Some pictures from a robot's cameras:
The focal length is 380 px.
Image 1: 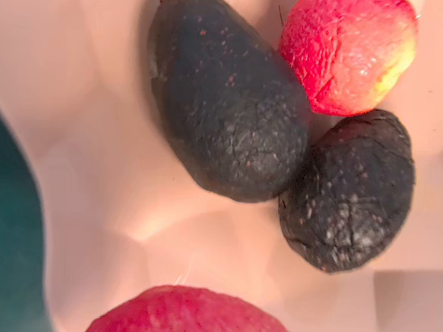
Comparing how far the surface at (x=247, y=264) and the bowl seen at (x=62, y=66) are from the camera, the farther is the surface at (x=247, y=264).
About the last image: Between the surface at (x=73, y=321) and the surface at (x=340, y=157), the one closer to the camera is the surface at (x=73, y=321).
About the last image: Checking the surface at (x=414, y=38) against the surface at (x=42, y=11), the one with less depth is the surface at (x=42, y=11).
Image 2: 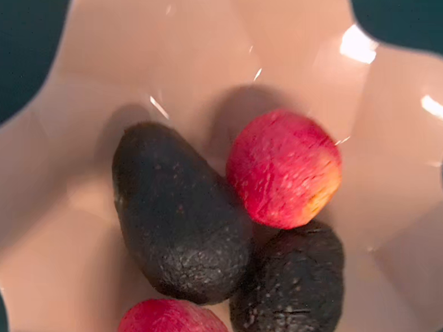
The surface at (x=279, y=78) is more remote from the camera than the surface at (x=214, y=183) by 1.7 inches.
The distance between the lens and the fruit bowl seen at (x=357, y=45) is 8.1 inches.
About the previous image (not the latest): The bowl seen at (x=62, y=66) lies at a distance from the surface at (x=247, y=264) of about 4.9 inches.
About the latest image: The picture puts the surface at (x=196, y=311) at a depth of 6.5 inches.
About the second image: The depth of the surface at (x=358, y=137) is 9.1 inches.
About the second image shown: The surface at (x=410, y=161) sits 8.7 inches from the camera.
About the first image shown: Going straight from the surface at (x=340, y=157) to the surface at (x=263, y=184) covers 1.5 inches.
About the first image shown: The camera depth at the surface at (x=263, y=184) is 6.4 inches.
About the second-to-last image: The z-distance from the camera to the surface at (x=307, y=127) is 6.6 inches.
